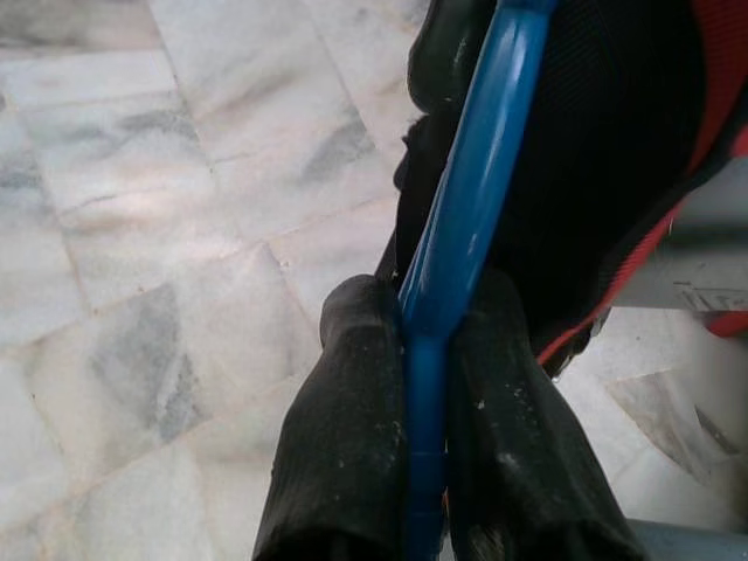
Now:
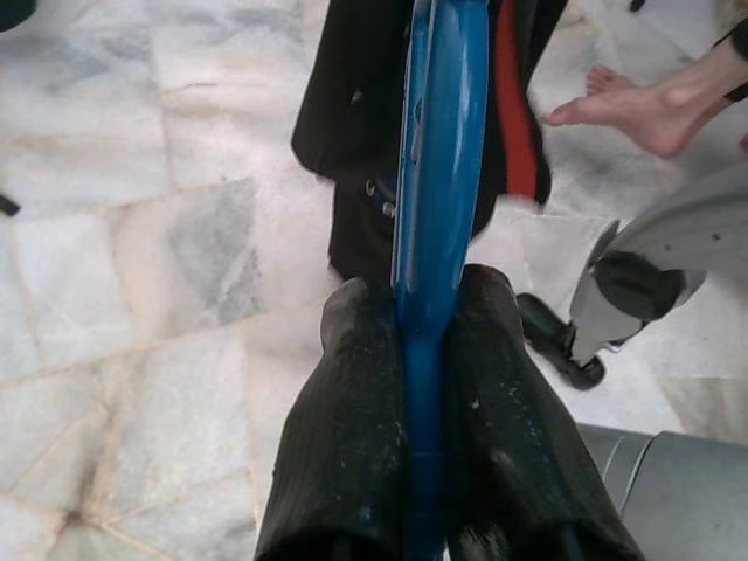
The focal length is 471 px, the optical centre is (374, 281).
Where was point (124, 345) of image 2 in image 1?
[61, 492]
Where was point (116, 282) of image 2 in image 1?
[41, 425]
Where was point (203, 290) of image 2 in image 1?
[140, 410]
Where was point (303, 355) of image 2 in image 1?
[258, 455]
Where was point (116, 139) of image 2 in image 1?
[16, 273]
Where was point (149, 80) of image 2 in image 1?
[42, 205]
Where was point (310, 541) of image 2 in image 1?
on the gripper
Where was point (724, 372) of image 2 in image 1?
[661, 365]
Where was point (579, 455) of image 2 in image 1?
on the gripper
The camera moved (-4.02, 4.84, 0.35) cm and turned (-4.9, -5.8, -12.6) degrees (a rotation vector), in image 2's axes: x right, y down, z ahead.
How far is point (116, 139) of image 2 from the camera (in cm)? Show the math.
Same point in image 1: (16, 273)
Lens distortion: small
With the camera's turn undone = (16, 273) rotated by (4.9, 5.8, 12.6) degrees = (96, 166)
Parallax in y = 166 − 139 = 27 px
Pixels from centre = 166 − 281 = -115 px
Depth = (focal length × move down − pixels from centre × move ahead) / parallax = (471 × 4.84 − (-115) × 0.35) / 27 = (2279.64 − (-40.25)) / 27 = 2319.89 / 27 = 85.9 cm
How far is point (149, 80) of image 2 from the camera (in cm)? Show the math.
Same point in image 1: (42, 205)
Lens distortion: small
With the camera's turn undone = (42, 205) rotated by (4.9, 5.8, 12.6) degrees = (129, 106)
Parallax in y = 106 − 80 = 26 px
Pixels from centre = 106 − 281 = -175 px
Depth = (focal length × move down − pixels from centre × move ahead) / parallax = (471 × 4.84 − (-175) × 0.35) / 26 = (2279.64 − (-61.25)) / 26 = 2340.89 / 26 = 90.0 cm
